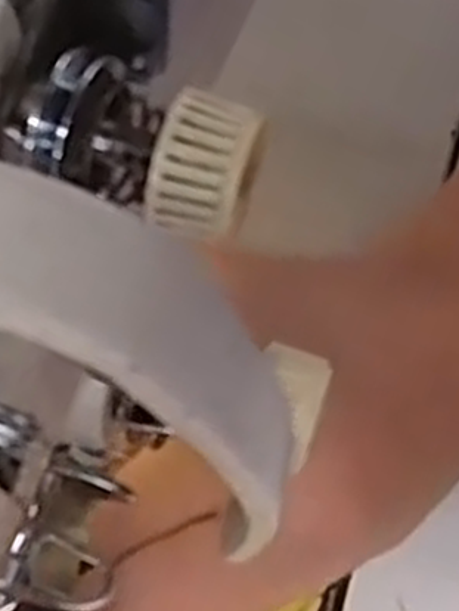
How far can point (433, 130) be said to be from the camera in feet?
1.141

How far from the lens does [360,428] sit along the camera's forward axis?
248 mm

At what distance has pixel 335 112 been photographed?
348 mm

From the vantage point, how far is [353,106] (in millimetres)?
348

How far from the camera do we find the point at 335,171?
0.344 metres

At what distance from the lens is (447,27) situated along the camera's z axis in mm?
354

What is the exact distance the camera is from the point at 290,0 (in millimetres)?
352

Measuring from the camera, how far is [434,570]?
12.11 inches

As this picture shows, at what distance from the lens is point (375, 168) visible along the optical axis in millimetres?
344
